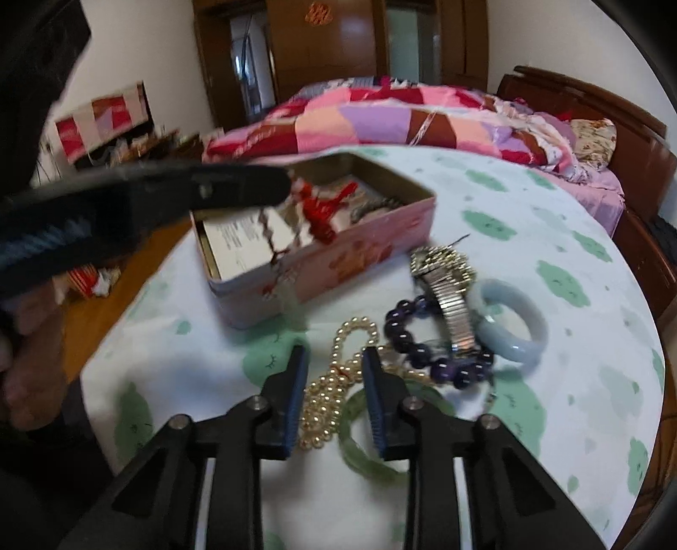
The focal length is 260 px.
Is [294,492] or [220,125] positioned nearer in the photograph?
[294,492]

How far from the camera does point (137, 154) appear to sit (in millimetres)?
1180

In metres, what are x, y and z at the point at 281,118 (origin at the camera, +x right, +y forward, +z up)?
(-0.238, 0.958, 0.676)

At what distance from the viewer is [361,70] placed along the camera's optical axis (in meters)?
2.383

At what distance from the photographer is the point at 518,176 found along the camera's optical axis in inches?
13.09

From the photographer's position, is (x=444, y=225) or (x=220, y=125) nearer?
(x=444, y=225)

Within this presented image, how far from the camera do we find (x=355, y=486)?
100 millimetres

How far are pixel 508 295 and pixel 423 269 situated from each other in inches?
2.93

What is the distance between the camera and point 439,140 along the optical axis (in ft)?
2.532

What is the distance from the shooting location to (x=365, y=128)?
0.774m

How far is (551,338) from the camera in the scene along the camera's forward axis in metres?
0.150

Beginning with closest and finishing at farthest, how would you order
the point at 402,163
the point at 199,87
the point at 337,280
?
the point at 337,280
the point at 402,163
the point at 199,87

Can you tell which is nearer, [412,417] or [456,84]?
[412,417]

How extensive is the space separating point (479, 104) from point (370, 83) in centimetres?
97.4

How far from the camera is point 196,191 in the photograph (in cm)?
7.1

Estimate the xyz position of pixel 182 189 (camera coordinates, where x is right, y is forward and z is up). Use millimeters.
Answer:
(-44, 62, 25)

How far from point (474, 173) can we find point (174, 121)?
9.292ft

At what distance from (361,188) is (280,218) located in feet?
0.352

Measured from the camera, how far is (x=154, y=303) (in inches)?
7.35

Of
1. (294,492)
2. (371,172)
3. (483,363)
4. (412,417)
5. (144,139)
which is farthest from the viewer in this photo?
(144,139)

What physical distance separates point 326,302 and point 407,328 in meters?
0.061

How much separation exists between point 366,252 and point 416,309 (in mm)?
57

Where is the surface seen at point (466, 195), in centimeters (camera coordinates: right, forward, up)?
(16.5, 29.6, 10.4)
